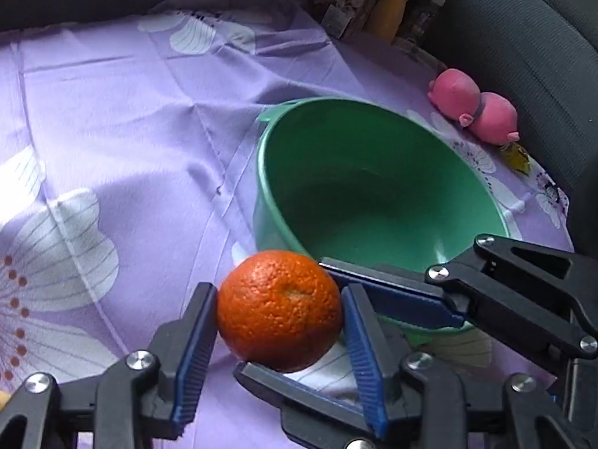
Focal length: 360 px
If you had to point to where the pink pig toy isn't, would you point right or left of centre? Left.
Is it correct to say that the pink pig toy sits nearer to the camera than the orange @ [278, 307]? No.
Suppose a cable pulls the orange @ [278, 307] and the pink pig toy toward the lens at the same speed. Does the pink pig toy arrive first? No.
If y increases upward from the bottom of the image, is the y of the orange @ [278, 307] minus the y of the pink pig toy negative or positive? Negative.
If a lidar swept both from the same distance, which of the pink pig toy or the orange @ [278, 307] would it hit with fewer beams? The orange.
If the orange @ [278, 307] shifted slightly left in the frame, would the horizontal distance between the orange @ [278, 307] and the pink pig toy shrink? No.
